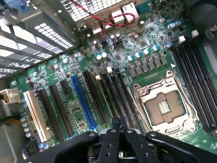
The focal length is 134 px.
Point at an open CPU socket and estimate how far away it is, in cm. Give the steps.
Pixel: (164, 105)
Opposite edges: (156, 82), (176, 132)
Apparent span = √((176 - 156)² + (132 - 82)²) = 54 px
Real span ≈ 8.3 cm
Depth = focal length · real span / apparent span = 134 · 8.3 / 54 = 20.6 cm
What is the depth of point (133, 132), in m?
0.111
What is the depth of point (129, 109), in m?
0.212
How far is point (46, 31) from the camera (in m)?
0.143
